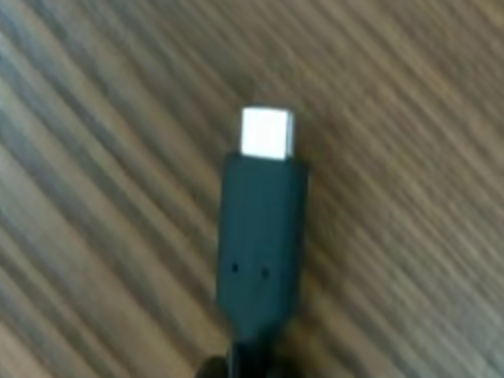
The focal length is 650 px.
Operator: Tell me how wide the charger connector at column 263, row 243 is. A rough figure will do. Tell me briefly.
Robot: For the charger connector at column 263, row 243, the width is 1cm.
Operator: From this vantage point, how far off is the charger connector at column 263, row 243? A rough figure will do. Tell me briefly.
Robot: Looking through the camera, the charger connector at column 263, row 243 is about 9cm away.
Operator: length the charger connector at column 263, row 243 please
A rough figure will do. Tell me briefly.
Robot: The longest visible dimension of the charger connector at column 263, row 243 is 3cm.
